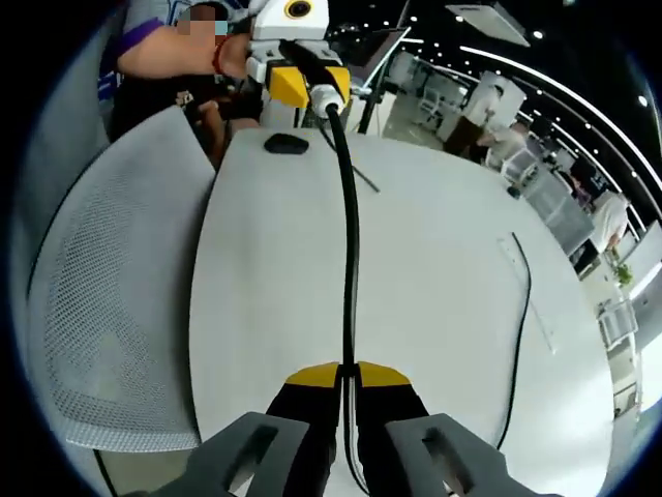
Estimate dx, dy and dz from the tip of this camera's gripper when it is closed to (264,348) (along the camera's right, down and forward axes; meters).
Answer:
(-0.080, 0.029, 0.071)

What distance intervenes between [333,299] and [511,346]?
301 millimetres

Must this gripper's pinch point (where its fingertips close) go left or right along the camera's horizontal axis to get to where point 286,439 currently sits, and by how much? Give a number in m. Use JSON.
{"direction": "left", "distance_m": 0.020}

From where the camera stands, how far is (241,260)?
25.2 cm

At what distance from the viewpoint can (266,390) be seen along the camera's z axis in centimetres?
17.1

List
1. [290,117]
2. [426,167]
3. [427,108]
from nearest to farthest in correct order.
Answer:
[426,167] → [290,117] → [427,108]

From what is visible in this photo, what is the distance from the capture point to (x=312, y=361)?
0.656 feet

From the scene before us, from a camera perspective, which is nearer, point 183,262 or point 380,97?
point 183,262

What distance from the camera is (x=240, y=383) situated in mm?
168

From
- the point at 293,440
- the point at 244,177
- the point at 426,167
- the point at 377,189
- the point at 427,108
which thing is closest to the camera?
the point at 293,440

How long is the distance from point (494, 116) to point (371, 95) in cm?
321.9

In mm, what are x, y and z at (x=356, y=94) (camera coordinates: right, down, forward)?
(42, -448, 483)

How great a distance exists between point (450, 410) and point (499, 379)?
0.10 meters

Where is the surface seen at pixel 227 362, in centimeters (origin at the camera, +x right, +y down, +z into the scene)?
(-11.2, 10.3, 17.7)

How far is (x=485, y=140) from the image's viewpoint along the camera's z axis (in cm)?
224.3

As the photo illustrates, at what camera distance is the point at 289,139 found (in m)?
0.43

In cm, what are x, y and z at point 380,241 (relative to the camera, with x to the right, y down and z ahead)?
(5.8, -2.4, 32.3)

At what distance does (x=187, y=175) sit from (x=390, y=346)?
38.4 centimetres

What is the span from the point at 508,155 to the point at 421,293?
282.6cm

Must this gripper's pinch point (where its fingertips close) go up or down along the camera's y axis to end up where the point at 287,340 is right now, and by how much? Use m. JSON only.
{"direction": "down", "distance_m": 0.022}

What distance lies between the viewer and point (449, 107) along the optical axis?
3050 millimetres

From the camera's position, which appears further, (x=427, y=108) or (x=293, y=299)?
(x=427, y=108)

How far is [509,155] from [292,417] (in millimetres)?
3047

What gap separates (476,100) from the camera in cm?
226.9

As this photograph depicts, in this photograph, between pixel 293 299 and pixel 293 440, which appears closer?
pixel 293 440

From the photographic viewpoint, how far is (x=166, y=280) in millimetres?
207

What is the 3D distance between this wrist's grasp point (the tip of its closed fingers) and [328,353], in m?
0.09
